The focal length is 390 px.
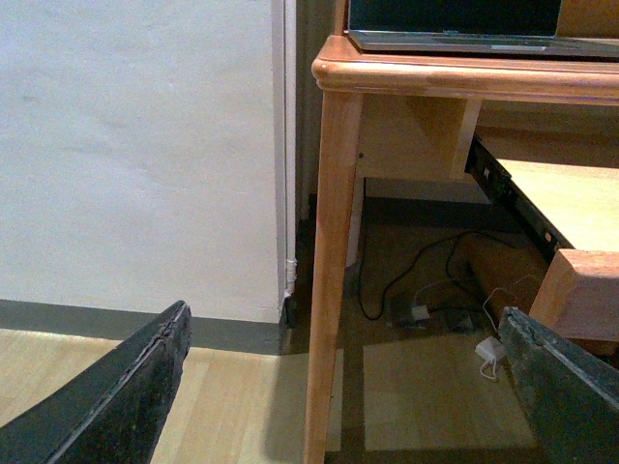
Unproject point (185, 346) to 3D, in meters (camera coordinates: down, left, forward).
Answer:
(0.028, 0.031, 0.097)

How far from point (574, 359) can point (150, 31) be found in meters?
0.704

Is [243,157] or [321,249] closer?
[321,249]

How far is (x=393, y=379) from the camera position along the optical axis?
96.3cm

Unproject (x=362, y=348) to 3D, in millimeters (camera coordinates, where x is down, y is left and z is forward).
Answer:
(301, -144, 1047)

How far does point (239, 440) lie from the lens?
81.0 cm

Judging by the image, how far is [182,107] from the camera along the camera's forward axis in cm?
66.8

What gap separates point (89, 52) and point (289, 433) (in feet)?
2.680

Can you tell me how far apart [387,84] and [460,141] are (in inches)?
3.98

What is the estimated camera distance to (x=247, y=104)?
0.664m

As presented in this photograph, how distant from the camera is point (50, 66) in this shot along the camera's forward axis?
643mm

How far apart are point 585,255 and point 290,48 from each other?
591 millimetres

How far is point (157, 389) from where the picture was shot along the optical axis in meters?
0.083

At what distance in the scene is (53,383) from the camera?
2.909 feet

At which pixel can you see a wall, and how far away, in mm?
[136,145], 709 mm

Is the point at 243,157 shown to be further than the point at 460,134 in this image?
Yes

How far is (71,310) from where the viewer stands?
37.46 inches

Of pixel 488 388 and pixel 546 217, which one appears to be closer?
pixel 546 217
